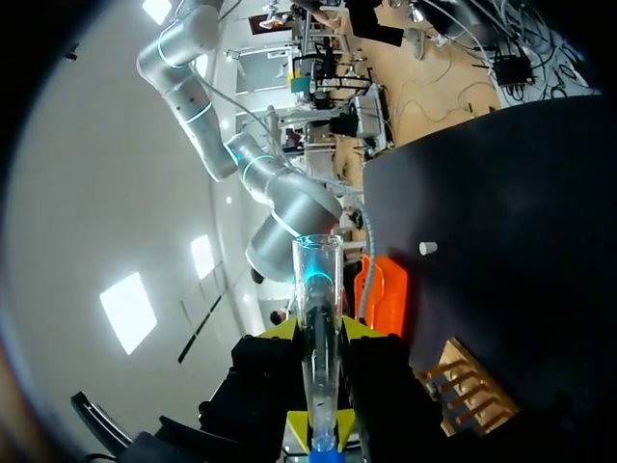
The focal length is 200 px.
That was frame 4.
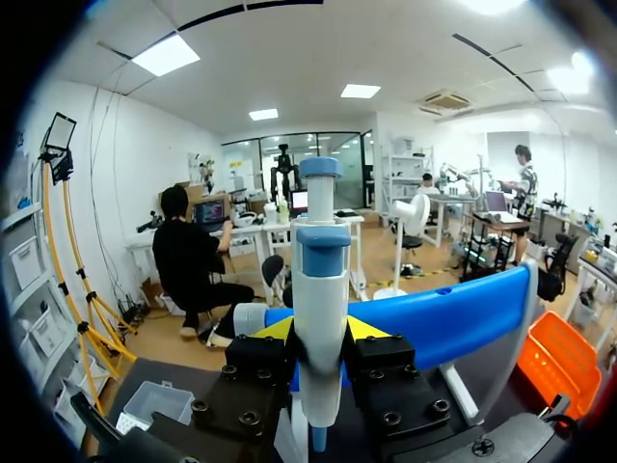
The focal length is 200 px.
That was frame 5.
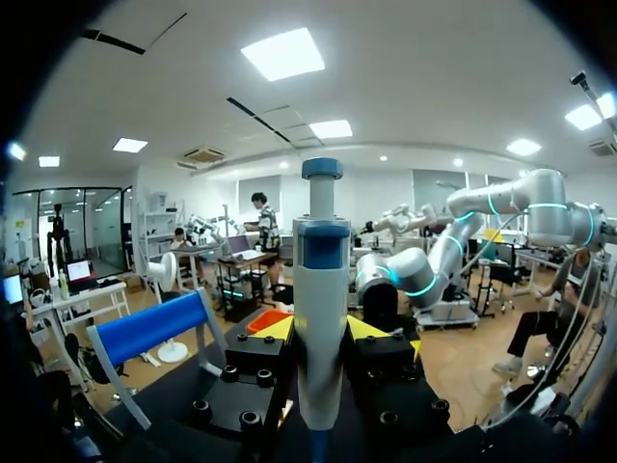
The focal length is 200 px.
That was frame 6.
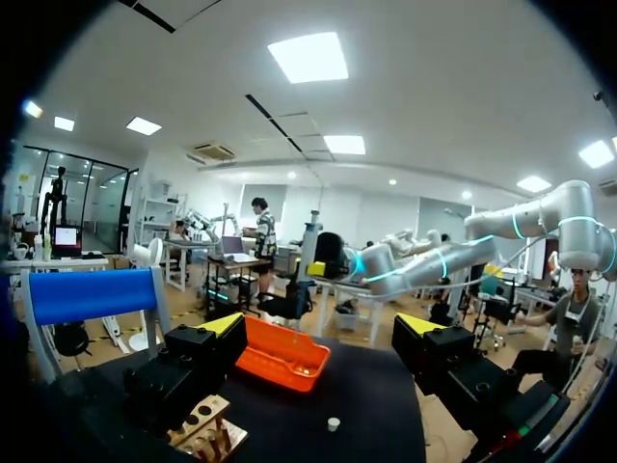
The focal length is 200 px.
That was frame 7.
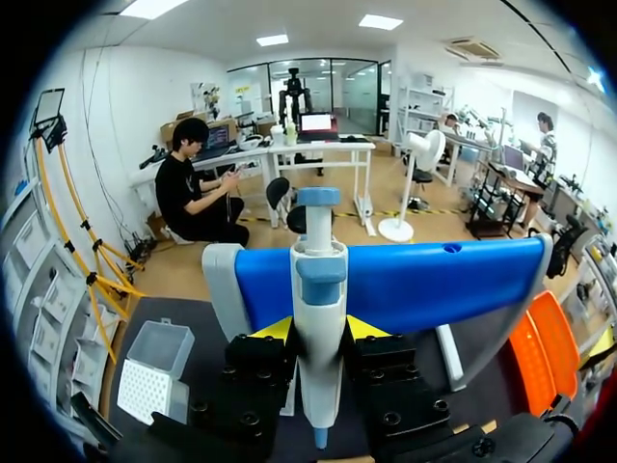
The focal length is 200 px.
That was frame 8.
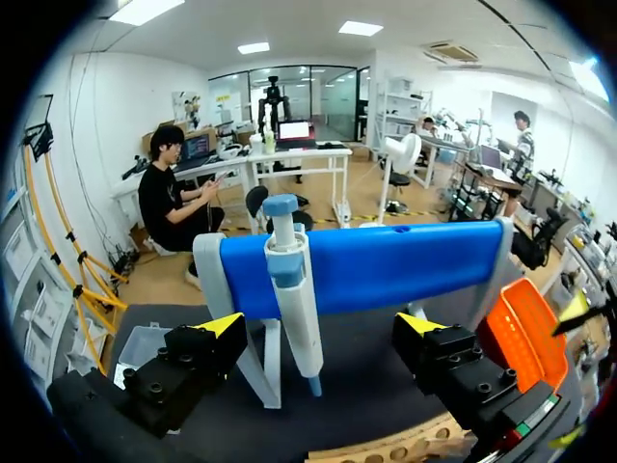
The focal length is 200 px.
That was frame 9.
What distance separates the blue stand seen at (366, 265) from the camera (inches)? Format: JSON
{"value_in": 5.7}

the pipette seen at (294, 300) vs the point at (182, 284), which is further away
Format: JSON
{"value": "point at (182, 284)"}

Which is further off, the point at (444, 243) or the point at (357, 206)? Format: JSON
{"value": "point at (357, 206)"}

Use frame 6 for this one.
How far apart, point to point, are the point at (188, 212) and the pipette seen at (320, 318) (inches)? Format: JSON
{"value_in": 223.0}

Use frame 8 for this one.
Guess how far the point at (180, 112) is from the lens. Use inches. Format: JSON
{"value_in": 90.8}

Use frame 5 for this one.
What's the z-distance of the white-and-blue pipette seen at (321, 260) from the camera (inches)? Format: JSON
{"value_in": 3.0}

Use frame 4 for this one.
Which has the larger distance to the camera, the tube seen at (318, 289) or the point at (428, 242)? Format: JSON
{"value": "point at (428, 242)"}

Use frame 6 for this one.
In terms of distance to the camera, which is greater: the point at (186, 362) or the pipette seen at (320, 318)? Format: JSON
{"value": "point at (186, 362)"}

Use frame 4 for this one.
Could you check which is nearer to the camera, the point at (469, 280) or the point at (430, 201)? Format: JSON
{"value": "point at (469, 280)"}

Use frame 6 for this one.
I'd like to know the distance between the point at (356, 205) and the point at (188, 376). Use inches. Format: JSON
{"value_in": 200.2}

